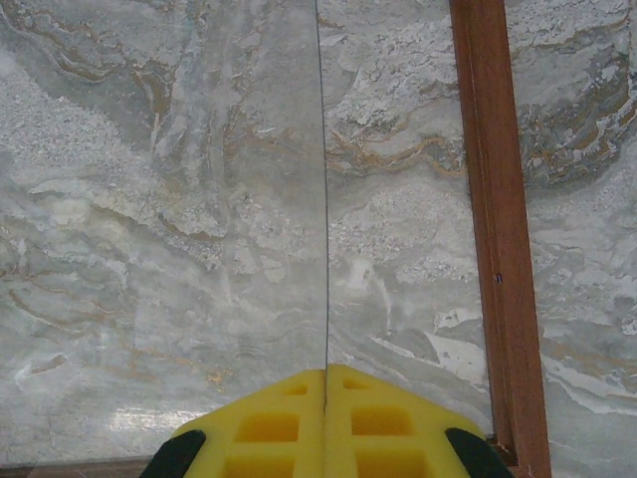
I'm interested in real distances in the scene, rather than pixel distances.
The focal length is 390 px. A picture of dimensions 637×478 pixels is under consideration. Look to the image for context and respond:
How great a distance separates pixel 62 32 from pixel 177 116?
0.084 m

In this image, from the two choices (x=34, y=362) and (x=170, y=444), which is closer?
(x=170, y=444)

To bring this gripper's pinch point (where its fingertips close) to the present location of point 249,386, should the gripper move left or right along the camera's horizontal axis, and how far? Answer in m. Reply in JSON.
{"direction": "left", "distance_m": 0.041}

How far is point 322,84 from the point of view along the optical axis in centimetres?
20.8

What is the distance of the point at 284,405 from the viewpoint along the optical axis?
0.072 m

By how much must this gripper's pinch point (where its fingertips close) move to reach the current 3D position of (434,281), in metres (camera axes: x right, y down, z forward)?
(0.060, -0.013, 0.113)

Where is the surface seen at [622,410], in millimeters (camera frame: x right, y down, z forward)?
(157, 89, 200)

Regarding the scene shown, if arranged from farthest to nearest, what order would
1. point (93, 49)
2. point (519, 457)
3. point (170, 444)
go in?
point (93, 49)
point (519, 457)
point (170, 444)

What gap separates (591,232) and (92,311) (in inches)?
10.92

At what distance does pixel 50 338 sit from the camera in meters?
0.227

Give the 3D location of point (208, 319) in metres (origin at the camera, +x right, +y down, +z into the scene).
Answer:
(-0.063, 0.045, 0.218)

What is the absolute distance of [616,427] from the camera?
200mm

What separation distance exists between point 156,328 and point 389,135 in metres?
0.168

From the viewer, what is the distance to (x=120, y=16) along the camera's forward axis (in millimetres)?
217

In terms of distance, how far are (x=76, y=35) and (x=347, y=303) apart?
0.216 m

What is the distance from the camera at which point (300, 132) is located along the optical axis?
21.0 cm

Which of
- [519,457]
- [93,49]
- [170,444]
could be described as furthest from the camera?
[93,49]

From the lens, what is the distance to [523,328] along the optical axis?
19.1 cm

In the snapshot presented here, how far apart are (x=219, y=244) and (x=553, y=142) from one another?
185mm

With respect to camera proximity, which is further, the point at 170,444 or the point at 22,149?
the point at 22,149

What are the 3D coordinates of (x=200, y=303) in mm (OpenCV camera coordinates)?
(-67, 36, 218)

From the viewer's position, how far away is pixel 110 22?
21.7 centimetres

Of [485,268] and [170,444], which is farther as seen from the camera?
[485,268]

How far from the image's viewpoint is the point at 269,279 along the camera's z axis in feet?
0.703

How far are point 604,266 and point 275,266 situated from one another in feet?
0.563

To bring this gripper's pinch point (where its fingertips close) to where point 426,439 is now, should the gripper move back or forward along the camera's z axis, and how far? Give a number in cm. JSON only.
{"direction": "back", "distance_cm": 3.3}

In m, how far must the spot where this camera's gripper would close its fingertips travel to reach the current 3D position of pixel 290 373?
0.129
